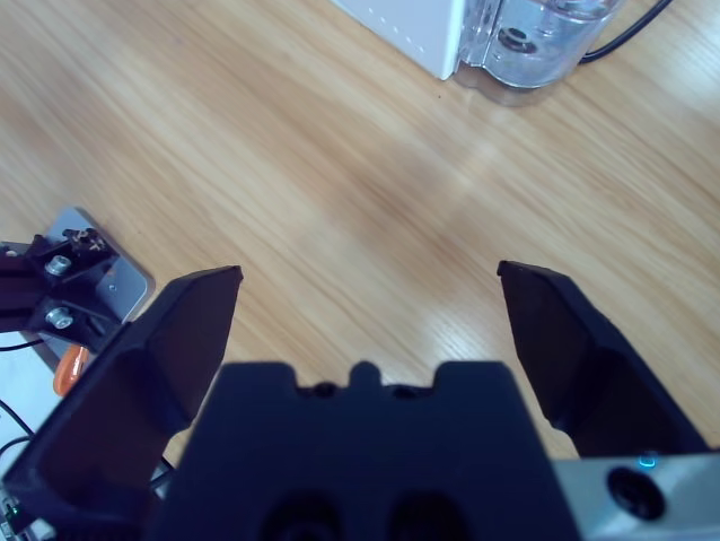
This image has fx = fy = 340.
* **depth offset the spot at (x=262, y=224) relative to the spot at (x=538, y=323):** 18.1 centimeters
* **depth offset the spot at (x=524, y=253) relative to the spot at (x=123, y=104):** -6.0 centimeters
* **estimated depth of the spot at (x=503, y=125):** 24.7 centimeters
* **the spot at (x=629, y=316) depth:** 22.7 centimeters
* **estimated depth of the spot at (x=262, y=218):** 27.5 centimeters
